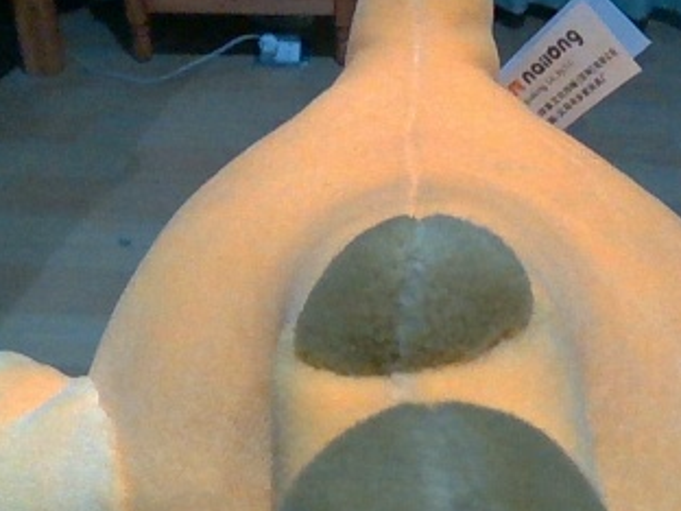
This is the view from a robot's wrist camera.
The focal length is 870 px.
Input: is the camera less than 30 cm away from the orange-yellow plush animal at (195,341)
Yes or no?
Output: yes
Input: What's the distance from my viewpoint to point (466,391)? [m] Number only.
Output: 0.073
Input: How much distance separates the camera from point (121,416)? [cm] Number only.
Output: 12.9
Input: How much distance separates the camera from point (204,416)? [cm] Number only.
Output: 11.8
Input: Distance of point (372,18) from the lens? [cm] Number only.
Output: 17.5
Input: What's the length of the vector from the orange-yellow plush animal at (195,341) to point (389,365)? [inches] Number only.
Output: 2.2
